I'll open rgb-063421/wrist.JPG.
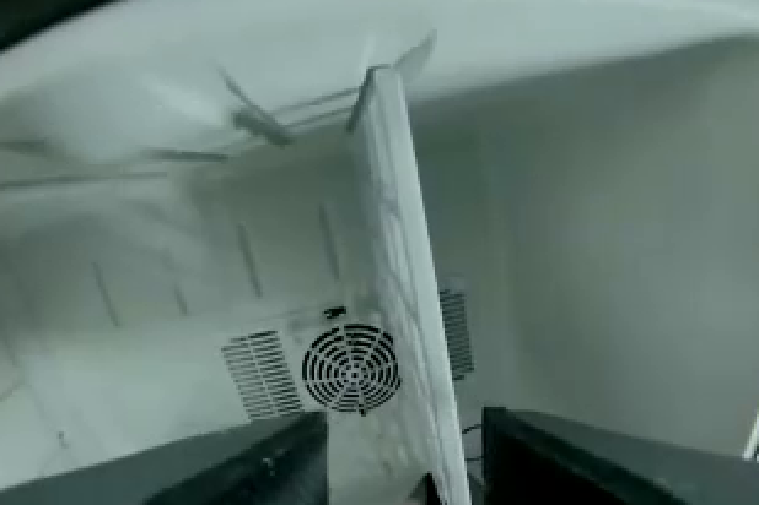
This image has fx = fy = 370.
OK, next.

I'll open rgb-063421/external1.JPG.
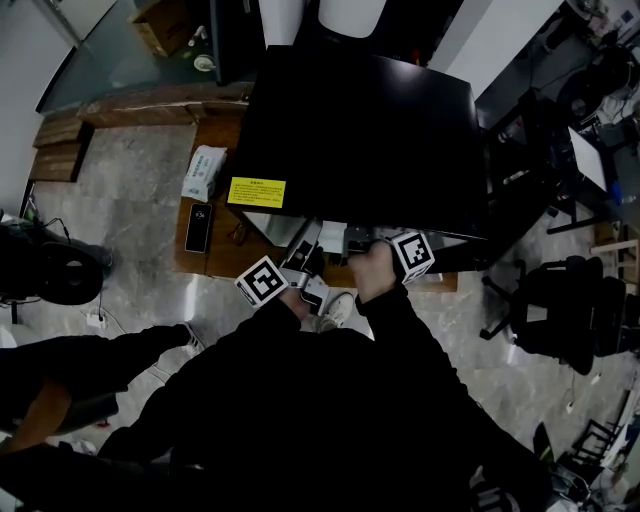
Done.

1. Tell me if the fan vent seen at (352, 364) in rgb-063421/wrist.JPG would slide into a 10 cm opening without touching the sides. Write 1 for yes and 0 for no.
1
